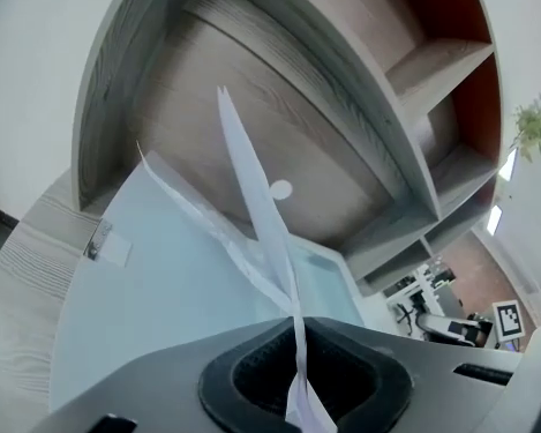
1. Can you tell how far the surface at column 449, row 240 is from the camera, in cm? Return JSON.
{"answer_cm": 42.4}
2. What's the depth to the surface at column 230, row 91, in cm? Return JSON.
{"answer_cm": 23.9}
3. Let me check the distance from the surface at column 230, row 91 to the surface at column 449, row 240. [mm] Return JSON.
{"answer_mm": 757}
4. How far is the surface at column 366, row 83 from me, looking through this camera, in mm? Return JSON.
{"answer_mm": 160}
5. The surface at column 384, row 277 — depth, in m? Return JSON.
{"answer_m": 0.582}
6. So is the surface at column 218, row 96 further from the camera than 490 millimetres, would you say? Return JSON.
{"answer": false}
